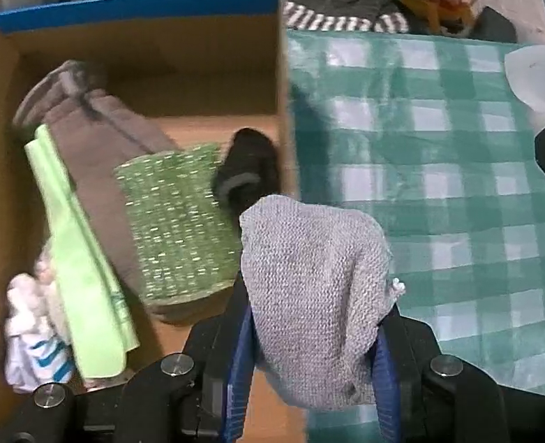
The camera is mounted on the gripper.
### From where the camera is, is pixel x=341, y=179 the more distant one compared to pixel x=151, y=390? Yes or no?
Yes

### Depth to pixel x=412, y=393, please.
75 millimeters

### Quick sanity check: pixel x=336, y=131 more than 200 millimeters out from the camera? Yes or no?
Yes

